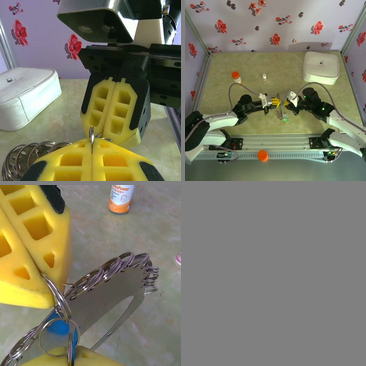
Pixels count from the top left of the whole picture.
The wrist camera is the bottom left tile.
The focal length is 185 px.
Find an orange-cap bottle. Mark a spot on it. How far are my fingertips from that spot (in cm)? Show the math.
Where the fingertips would meet: at (70, 356), depth ≈ 9.3 cm
Orange-cap bottle: at (124, 192), depth ≈ 39.6 cm
Forward = object depth - fingertip depth = 39.6 - 9.3 = 30.3 cm
Right of the fingertips ≈ 12.2 cm
Down from the fingertips ≈ -23.6 cm
Total distance = sqrt(forward^2 + right^2 + down^2) = sqrt(30.3^2 + 12.2^2 + (-23.6)^2) = 40.3 cm
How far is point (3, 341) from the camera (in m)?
0.27
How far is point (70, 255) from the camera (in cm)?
8.5
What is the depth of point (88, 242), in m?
0.39
